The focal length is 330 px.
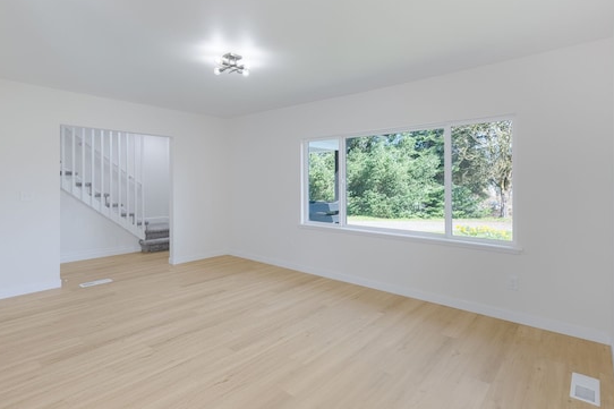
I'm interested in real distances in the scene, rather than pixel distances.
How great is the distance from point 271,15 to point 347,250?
9.96 feet

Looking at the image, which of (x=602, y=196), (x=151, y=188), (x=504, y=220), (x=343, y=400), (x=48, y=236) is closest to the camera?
(x=343, y=400)

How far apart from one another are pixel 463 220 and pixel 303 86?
2.48 m

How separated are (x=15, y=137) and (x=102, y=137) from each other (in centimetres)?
235

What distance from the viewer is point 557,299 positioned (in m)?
2.93

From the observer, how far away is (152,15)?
7.94ft

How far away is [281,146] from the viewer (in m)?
5.36

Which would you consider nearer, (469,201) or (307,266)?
(469,201)

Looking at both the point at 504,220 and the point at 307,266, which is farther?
the point at 307,266

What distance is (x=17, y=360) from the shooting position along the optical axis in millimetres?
2572

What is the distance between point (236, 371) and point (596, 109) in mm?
3586

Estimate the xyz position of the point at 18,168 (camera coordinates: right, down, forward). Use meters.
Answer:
(-3.45, -0.43, 4.04)

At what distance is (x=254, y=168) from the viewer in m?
5.83

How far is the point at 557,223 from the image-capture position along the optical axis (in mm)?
2930

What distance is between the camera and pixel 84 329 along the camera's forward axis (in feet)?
10.2

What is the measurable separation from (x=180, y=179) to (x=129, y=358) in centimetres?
356

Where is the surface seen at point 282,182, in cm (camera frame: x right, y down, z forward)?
(-39, -35, 536)

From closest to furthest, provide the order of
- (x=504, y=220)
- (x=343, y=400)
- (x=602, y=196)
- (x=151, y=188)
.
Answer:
(x=343, y=400) → (x=602, y=196) → (x=504, y=220) → (x=151, y=188)

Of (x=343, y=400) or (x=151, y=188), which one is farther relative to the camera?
(x=151, y=188)

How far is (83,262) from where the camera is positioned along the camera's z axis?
5792mm

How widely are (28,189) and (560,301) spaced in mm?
5918

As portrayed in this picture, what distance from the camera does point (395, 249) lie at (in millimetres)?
4036

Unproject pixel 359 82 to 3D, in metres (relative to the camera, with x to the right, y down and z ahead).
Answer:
(0.63, -1.44, 3.90)
